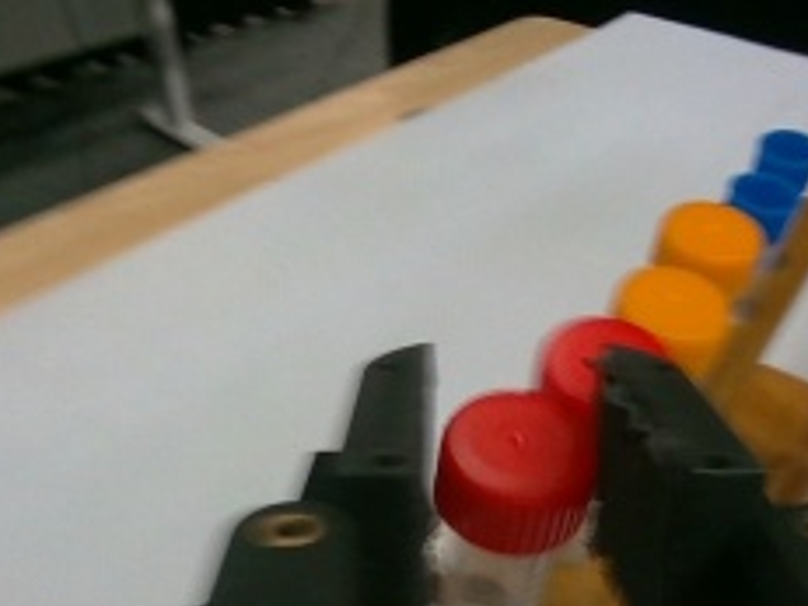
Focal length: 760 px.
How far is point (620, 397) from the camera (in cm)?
8.8
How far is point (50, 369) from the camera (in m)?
0.30
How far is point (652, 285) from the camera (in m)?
0.14
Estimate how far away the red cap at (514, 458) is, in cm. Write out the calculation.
Physical size ≈ 2.0 cm
Edges: (514, 394), (514, 551)
Size in the image = 551 − 394 = 157 px
Depth = focal length × physical size / size in the image = 760 × 2.0 / 157 = 9.7 cm
